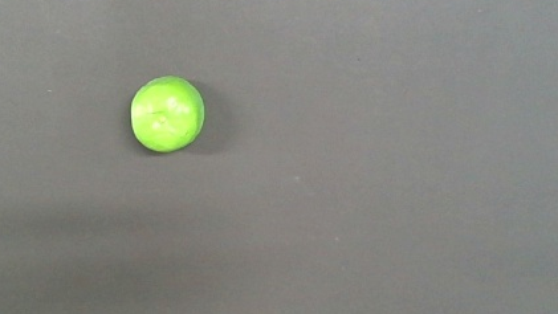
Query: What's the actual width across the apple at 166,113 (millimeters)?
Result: Something like 75 millimeters.
